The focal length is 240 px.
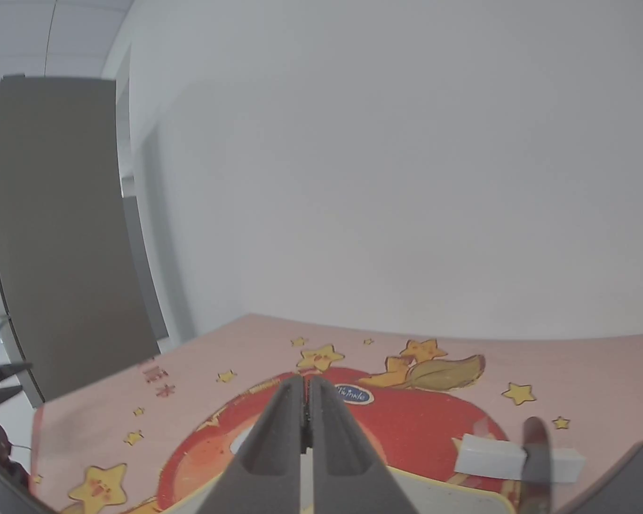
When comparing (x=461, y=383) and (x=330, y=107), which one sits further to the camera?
(x=330, y=107)

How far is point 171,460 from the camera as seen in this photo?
0.203 m

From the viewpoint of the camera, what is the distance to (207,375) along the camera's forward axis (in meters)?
0.391

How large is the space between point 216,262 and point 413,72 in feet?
2.367

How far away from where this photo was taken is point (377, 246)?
436 millimetres

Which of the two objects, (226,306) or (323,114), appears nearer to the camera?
(323,114)

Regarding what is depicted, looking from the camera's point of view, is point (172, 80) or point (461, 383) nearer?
point (461, 383)

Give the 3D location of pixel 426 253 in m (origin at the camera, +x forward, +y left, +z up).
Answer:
(0.389, -0.175, 0.005)

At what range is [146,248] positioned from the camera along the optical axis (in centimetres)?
114.8

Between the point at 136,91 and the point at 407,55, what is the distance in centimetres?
145.3

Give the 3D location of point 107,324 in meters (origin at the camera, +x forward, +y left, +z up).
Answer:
(0.630, 0.714, -0.232)

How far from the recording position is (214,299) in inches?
31.79

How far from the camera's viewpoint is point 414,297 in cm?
41.7

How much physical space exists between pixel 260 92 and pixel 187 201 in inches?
18.77

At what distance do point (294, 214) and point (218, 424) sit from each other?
417mm

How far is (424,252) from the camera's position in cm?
39.1

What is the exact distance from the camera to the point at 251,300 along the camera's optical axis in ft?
2.234

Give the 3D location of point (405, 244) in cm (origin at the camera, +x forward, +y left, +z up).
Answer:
(40.7, -14.3, 2.2)

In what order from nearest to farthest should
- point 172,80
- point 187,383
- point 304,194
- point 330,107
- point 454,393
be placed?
point 454,393
point 187,383
point 330,107
point 304,194
point 172,80

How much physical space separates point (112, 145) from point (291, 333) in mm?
882

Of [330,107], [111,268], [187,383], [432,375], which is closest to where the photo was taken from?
[432,375]

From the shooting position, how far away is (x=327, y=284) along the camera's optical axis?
517 millimetres

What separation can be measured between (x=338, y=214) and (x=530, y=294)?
0.356 metres
